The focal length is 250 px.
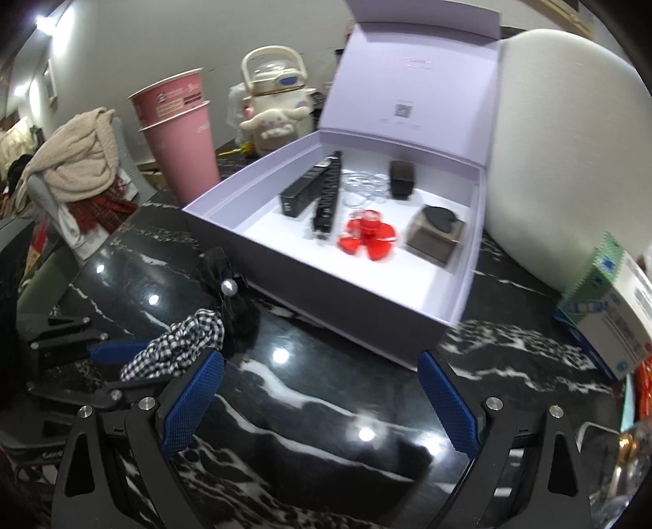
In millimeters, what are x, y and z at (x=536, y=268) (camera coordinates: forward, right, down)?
(184, 216, -10)

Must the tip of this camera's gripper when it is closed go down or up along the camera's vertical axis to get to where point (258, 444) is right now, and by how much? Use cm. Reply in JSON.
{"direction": "down", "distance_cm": 6.4}

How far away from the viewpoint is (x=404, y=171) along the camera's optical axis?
0.811ft

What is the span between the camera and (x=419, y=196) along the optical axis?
0.902 ft

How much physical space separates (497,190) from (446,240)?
10.6 centimetres

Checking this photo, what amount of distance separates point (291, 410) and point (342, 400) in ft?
0.105

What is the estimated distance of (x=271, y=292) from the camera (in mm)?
192

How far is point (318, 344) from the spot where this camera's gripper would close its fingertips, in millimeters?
40

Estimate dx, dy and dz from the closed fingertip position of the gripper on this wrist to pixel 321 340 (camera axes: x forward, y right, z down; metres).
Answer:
(0.041, -0.001, 0.007)

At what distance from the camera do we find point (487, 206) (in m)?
0.221

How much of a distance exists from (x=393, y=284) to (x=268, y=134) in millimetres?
266

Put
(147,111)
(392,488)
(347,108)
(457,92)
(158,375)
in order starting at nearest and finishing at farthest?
(392,488), (158,375), (147,111), (457,92), (347,108)

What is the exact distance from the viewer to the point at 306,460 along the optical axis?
0.118 m

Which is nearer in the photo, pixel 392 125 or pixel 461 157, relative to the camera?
pixel 461 157

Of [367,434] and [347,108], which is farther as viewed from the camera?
[347,108]

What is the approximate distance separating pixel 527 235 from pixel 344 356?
0.208 metres

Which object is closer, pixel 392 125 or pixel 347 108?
pixel 392 125

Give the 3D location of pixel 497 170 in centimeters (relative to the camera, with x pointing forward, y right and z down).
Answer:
(20.2, 18.8, -11.4)

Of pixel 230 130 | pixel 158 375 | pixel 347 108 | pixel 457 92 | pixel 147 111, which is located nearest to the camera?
pixel 158 375

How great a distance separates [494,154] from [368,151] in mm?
157

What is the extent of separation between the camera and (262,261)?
165mm

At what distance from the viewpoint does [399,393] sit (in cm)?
14.1

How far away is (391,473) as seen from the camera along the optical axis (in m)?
0.108

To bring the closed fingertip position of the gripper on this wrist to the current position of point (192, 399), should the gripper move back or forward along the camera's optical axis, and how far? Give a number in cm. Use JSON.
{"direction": "back", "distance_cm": 5.1}

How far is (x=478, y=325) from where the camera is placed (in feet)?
0.544

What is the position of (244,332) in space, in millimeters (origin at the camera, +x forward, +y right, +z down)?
(174, -56, 40)

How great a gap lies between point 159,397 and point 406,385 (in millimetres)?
138
